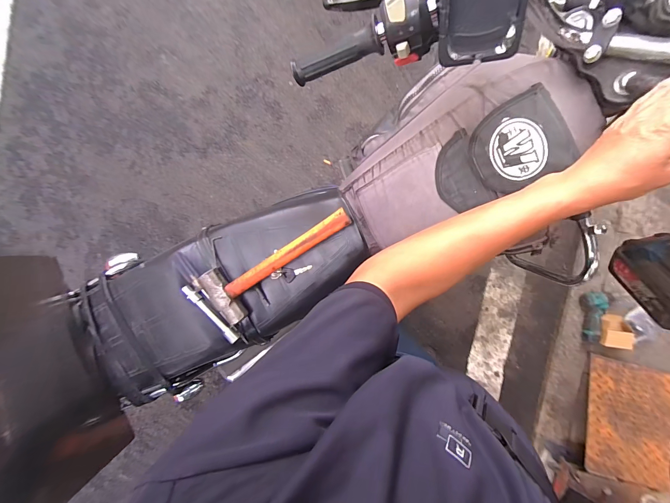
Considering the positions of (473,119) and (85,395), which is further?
(85,395)

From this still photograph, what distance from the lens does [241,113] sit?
4.441ft

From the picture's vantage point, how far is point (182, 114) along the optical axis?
136.1cm

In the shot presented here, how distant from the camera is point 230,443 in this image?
160 mm

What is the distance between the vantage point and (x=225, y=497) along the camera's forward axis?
0.141 metres

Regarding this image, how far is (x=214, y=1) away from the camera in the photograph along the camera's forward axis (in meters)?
1.320

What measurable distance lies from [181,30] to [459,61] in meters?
1.518

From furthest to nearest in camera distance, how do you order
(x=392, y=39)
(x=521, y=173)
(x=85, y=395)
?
(x=85, y=395) → (x=521, y=173) → (x=392, y=39)

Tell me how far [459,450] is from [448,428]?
0.018m

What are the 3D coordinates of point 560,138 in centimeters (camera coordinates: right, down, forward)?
(28.6, -14.4, 38.9)

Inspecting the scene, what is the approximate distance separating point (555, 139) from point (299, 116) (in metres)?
1.127

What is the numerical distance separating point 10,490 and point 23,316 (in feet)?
1.104

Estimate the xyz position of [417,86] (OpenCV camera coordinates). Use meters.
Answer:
(0.138, -0.274, 0.509)

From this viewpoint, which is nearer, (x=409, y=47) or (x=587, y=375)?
(x=409, y=47)

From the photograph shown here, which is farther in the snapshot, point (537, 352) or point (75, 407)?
point (537, 352)

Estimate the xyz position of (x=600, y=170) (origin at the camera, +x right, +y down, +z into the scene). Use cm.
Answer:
(26.5, -8.1, 30.6)

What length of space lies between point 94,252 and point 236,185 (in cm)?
67.3

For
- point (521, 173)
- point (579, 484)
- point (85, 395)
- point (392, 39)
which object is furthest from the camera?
point (579, 484)

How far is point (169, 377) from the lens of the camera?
63.7 centimetres

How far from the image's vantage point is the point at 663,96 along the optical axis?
11.62 inches

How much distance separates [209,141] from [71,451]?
1.141 meters

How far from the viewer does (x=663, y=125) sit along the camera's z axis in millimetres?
280

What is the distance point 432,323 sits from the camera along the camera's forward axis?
132.7cm
